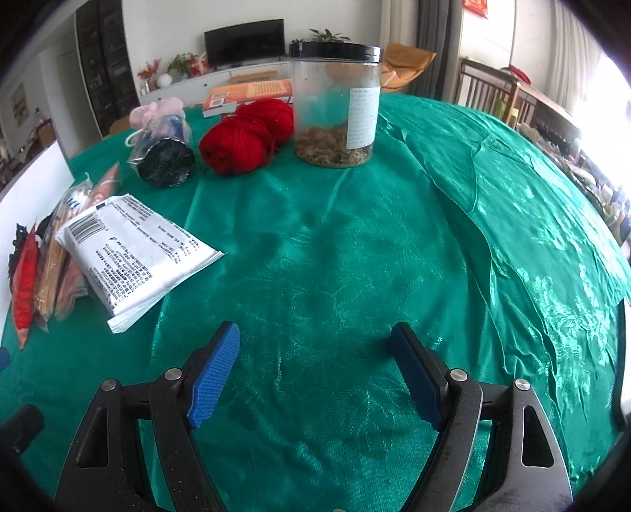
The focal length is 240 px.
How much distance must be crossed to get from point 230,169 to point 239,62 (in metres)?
2.793

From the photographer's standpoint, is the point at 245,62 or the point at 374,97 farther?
the point at 245,62

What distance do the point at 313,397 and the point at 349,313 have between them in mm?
48

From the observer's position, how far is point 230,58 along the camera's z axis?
1.857 m

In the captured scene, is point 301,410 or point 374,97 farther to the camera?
point 374,97

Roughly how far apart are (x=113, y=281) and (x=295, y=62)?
0.693ft

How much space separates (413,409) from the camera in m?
0.093

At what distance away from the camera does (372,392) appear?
101mm

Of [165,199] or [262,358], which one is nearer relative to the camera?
[262,358]

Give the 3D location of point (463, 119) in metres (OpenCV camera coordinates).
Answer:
(0.313, -0.293, 0.369)

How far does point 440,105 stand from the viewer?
0.423 meters

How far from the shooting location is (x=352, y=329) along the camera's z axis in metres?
0.122

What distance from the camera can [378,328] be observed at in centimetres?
12.2

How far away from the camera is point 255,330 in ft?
0.401

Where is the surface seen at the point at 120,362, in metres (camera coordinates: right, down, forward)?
(-0.117, 0.062, 0.105)

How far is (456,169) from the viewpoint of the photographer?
0.225 m

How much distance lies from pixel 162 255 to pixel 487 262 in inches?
8.36

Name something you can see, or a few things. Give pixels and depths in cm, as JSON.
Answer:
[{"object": "jar", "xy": [335, 106], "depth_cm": 17.4}, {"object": "green tablecloth", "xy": [355, 252], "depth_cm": 15.3}]
